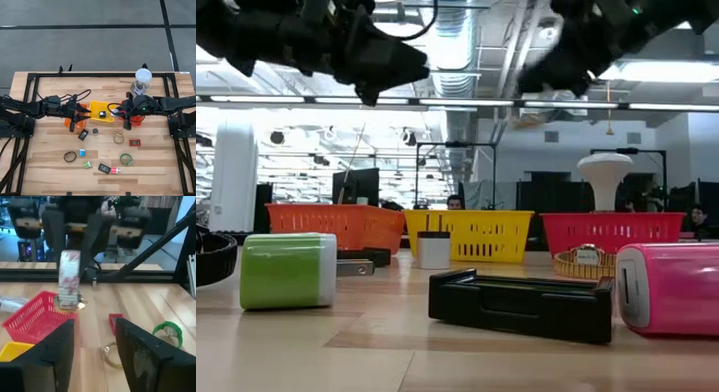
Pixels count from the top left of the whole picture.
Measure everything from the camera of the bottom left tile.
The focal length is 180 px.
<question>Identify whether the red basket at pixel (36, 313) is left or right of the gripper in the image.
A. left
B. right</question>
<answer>A</answer>
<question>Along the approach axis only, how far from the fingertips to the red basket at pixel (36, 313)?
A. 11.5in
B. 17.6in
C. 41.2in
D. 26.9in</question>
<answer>A</answer>
